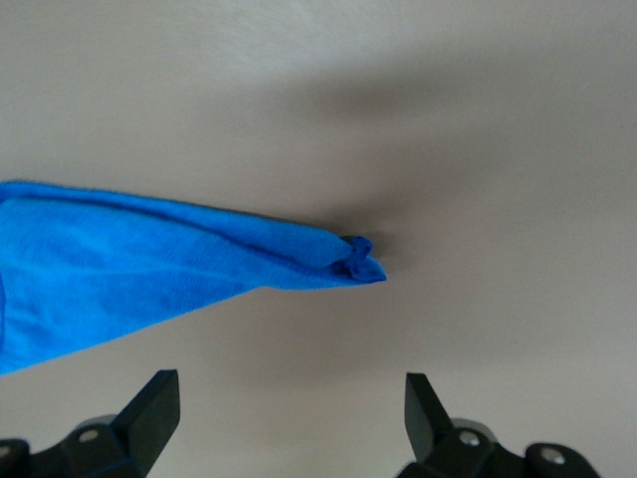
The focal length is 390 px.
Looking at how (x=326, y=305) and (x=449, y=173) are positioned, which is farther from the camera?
(x=326, y=305)

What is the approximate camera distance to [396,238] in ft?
0.943

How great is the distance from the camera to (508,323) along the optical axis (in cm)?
31.5

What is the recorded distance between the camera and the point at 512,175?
0.261 meters

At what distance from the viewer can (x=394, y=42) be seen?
22.9 centimetres

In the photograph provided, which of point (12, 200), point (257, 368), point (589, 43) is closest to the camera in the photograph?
point (589, 43)

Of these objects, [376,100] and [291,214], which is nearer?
[376,100]

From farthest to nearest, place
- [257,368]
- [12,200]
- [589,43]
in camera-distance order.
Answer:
[257,368] → [12,200] → [589,43]

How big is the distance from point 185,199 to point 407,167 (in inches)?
6.36

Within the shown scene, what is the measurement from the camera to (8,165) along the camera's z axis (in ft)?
0.912

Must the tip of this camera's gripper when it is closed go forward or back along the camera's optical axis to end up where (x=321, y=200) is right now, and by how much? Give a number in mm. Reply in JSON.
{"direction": "forward", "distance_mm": 114}

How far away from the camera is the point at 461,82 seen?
0.237m

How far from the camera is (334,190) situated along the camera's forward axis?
0.898 ft

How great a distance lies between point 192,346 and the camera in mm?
343

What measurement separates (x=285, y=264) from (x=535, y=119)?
191 millimetres

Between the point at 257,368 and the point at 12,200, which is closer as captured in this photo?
the point at 12,200

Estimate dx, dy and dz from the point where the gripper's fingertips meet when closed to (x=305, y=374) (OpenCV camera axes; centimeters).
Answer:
(-0.4, 6.3, 18.7)

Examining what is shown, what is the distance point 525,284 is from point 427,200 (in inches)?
4.23

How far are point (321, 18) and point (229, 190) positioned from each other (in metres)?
0.128

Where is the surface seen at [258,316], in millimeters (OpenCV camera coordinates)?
(-53, 64, 326)

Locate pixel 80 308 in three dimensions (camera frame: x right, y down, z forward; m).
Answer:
(-0.206, 0.058, 0.327)

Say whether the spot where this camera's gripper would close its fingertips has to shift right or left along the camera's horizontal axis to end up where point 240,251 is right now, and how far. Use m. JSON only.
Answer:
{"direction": "left", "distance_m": 0.046}

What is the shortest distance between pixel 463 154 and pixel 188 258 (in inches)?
7.94

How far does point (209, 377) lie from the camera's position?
0.359 meters

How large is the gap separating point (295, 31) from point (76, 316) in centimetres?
29.2

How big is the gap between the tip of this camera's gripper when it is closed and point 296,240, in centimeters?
12.6

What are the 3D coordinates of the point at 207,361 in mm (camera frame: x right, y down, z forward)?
(-104, 111, 350)
